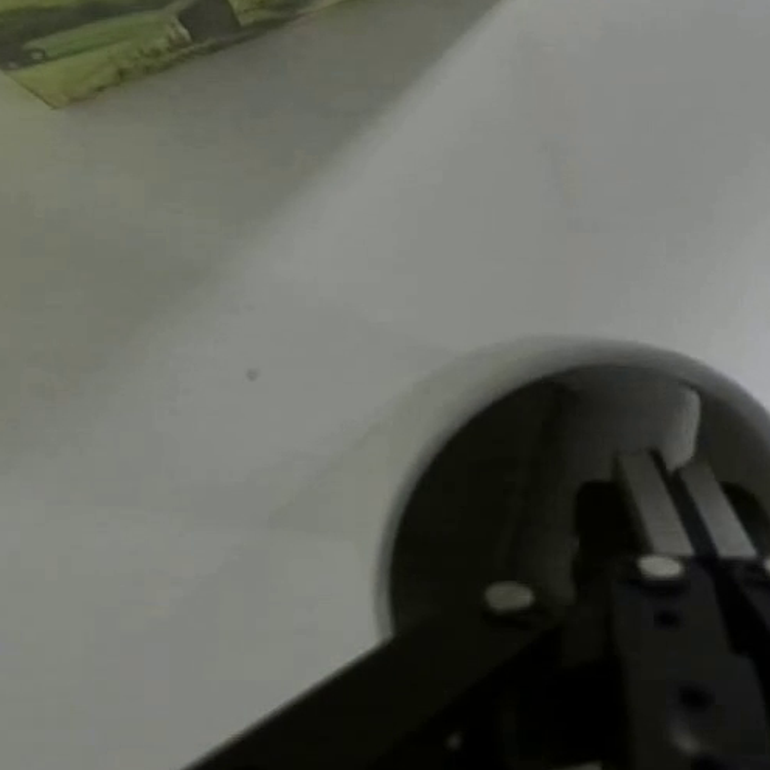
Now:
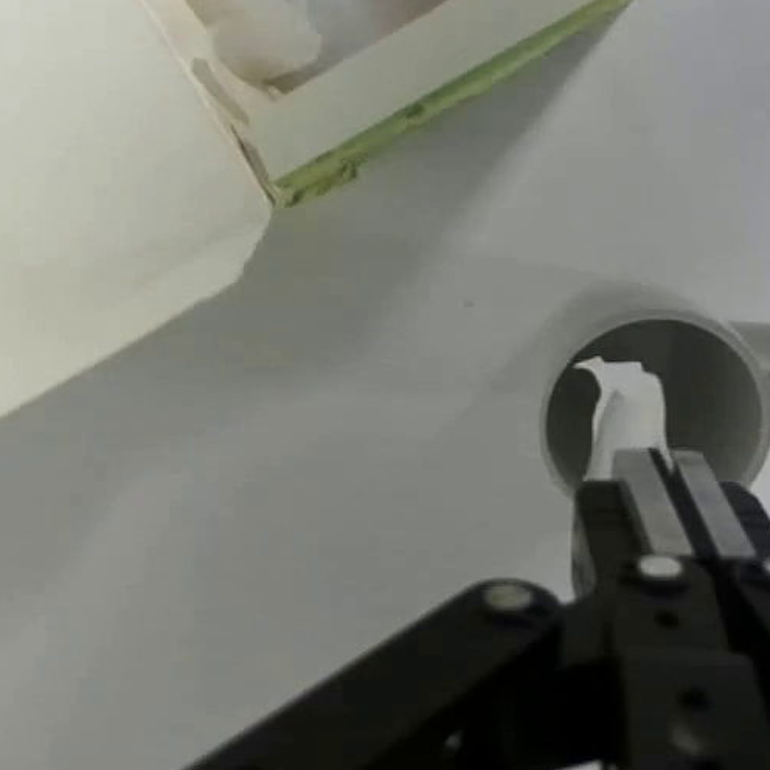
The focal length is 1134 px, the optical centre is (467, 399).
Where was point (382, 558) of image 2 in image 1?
out of view
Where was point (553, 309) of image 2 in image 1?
[397, 392]
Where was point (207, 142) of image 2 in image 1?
out of view
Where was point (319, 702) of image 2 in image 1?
on the gripper
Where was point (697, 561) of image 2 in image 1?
on the gripper
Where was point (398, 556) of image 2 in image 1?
out of view
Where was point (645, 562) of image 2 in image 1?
on the gripper
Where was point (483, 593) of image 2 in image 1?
on the gripper
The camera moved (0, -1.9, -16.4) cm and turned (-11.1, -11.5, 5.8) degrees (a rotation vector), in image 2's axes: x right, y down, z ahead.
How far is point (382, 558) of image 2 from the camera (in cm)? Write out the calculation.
Same point in image 1: out of view, so can't triangulate
Estimated depth ≈ 46.7 cm
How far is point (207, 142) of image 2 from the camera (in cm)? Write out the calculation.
Same point in image 1: out of view, so can't triangulate
Estimated depth ≈ 28.6 cm
